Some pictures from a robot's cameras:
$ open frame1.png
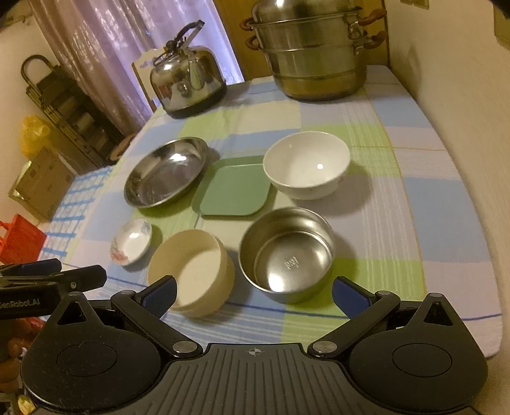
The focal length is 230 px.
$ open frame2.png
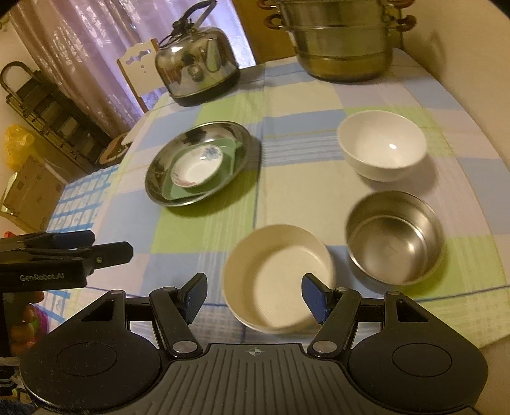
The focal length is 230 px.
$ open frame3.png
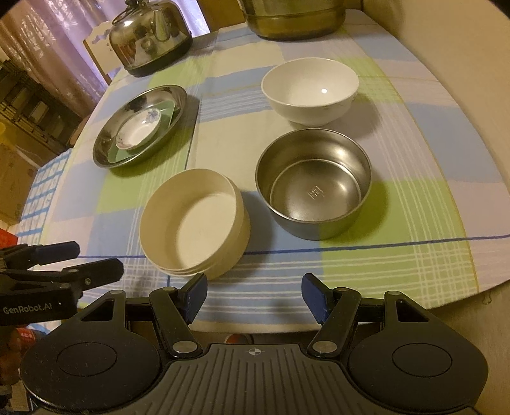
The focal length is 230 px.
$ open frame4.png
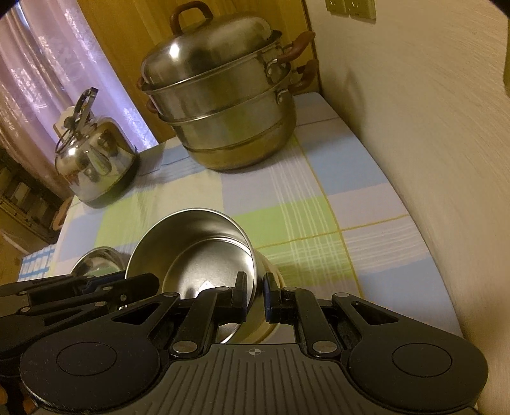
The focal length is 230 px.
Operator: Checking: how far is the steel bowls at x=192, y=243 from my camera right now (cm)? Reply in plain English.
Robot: That's 19.3cm.
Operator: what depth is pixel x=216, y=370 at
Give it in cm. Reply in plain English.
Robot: Estimated at 4.9cm.
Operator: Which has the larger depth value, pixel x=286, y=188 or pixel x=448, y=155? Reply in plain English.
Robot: Probably pixel x=286, y=188.
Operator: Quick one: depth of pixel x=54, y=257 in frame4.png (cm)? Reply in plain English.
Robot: 51.0cm from the camera.
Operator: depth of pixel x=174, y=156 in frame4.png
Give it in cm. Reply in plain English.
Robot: Roughly 58.5cm from the viewpoint.
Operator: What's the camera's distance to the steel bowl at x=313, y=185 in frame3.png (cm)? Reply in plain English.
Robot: Estimated at 26.0cm.
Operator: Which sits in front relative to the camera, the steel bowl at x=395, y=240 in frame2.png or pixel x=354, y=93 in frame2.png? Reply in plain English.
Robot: The steel bowl at x=395, y=240 in frame2.png.
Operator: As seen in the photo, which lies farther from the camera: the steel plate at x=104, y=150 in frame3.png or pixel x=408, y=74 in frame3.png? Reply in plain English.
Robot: The farther one is the steel plate at x=104, y=150 in frame3.png.
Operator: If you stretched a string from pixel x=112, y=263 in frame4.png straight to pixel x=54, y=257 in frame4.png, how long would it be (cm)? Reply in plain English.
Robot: It's about 32.5cm.
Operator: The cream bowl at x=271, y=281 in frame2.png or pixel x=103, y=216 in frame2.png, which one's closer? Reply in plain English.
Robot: The cream bowl at x=271, y=281 in frame2.png is nearer.
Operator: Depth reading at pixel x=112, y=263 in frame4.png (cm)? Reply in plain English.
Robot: I'd estimate 40.4cm.
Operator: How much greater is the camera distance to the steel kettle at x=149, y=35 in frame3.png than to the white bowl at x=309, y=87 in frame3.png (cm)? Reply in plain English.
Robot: Depth difference is 13.9cm.
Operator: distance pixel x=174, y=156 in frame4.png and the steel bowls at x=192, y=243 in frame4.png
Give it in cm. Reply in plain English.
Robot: ~46.2cm
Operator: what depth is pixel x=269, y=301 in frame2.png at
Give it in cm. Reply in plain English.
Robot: 26.3cm.
